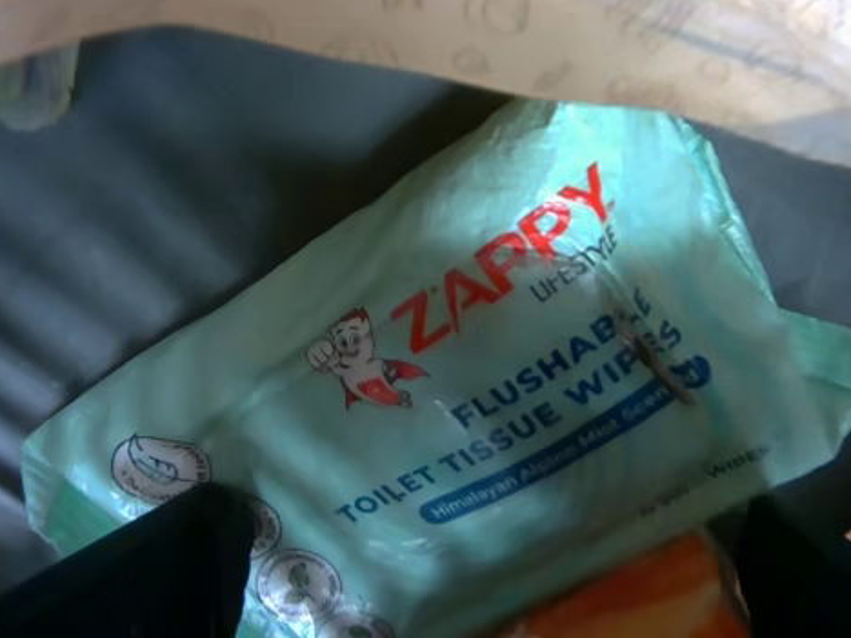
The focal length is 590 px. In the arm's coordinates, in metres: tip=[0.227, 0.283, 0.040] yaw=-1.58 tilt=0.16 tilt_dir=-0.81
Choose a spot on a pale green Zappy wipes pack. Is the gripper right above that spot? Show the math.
Pale green Zappy wipes pack: pixel (448, 402)
Going straight down, the gripper lands at: (482, 521)
Error right in the picture ≈ -0.005 m
Error up in the picture ≈ 0.023 m
Picture right, in the arm's axes = (cos(yaw), sin(yaw)) = (cos(-1.58), sin(-1.58)) = (-0.009, -1.000)
Picture up, in the arm's axes = (-sin(yaw), cos(yaw)) = (1.000, -0.009)
Move = error right × picture right + error up × picture up = -0.005 × (-0.009, -1.000) + 0.023 × (1.000, -0.009) = (0.023, 0.005) m
Goal = tip + move = (0.227, 0.283) + (0.023, 0.005) = (0.250, 0.288) m
Length of the move = √(0.023² + 0.005²) = 0.024 m
Lined up (within 0.02 m)? 0.024 ≥ 0.02, so no
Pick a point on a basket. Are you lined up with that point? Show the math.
Basket: pixel (104, 239)
Going straight down, the gripper lands at: (482, 521)
Error right in the picture ≈ -0.057 m
Error up in the picture ≈ 0.043 m
Picture right, in the arm's axes = (cos(yaw), sin(yaw)) = (cos(-1.58), sin(-1.58)) = (-0.009, -1.000)
Picture up, in the arm's axes = (-sin(yaw), cos(yaw)) = (1.000, -0.009)
Move = error right × picture right + error up × picture up = -0.057 × (-0.009, -1.000) + 0.043 × (1.000, -0.009) = (0.044, 0.057) m
Goal = tip + move = (0.227, 0.283) + (0.044, 0.057) = (0.271, 0.340) m
Length of the move = √(0.044² + 0.057²) = 0.072 m
Lined up (within 0.02 m)? 0.072 ≥ 0.02, so no
